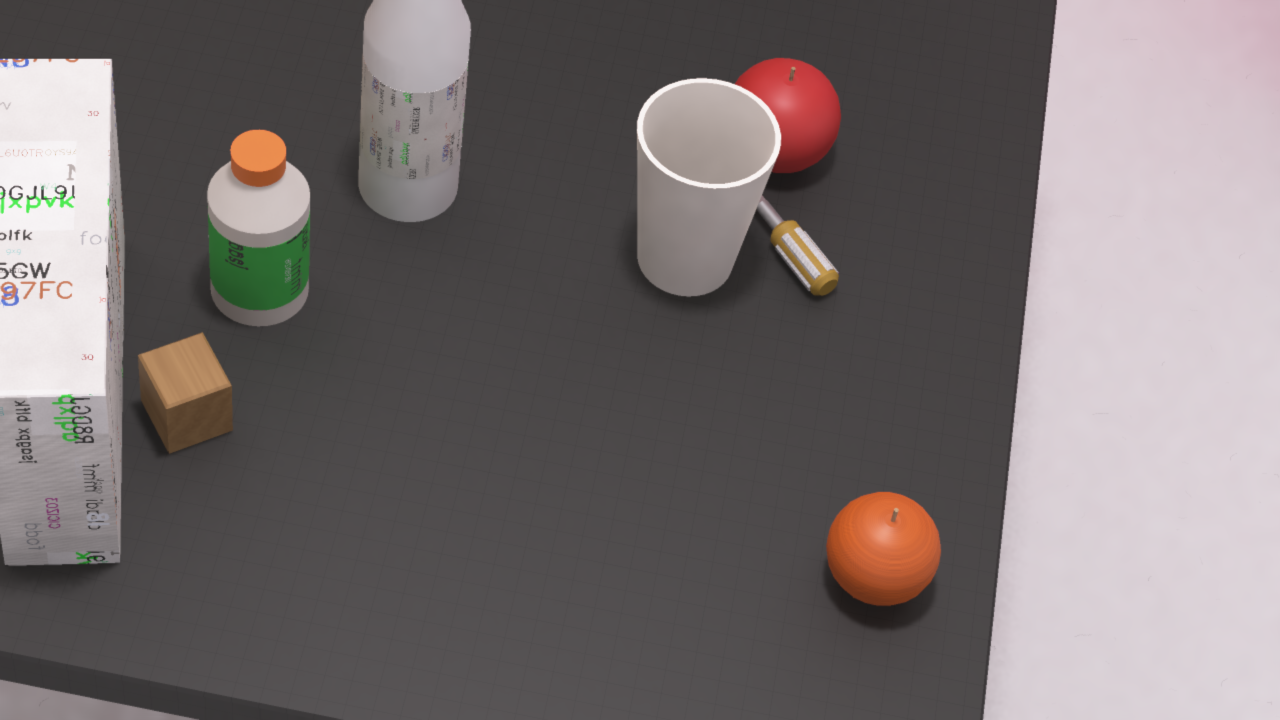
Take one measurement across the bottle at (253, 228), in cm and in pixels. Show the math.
True span ≈ 5.6 cm
Edges: (208, 228), (309, 228)
Span in the image = 309 − 208 = 101 px
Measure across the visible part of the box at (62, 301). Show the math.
True span ≈ 27.0 cm
Edges: (62, 59), (62, 563)
Span in the image = 563 − 59 = 504 px
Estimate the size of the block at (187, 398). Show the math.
True span ≈ 5.7 cm
Edges: (168, 344), (203, 440)
Span in the image = √((203 − 168)² + (440 − 344)²) = 102 px
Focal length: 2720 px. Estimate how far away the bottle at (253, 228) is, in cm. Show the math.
Distance = focal length × true span ÷ span in the image = 2720 × 5.6 ÷ 101 = 150.8 cm
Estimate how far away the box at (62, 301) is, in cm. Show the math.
Distance = focal length × true span ÷ span in the image = 2720 × 27.0 ÷ 504 = 145.7 cm
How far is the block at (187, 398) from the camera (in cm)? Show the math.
Distance = focal length × true span ÷ span in the image = 2720 × 5.7 ÷ 102 = 152.0 cm
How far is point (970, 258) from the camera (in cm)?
165.0
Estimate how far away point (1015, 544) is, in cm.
226.2
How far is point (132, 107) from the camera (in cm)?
165.0
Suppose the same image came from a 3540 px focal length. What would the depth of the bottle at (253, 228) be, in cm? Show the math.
Distance = focal length × true span ÷ span in the image = 3540 × 5.6 ÷ 101 = 196.3 cm
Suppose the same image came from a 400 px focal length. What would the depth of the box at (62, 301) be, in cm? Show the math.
Distance = focal length × true span ÷ span in the image = 400 × 27.0 ÷ 504 = 21.4 cm
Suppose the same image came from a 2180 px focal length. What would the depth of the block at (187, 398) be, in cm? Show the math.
Distance = focal length × true span ÷ span in the image = 2180 × 5.7 ÷ 102 = 121.8 cm
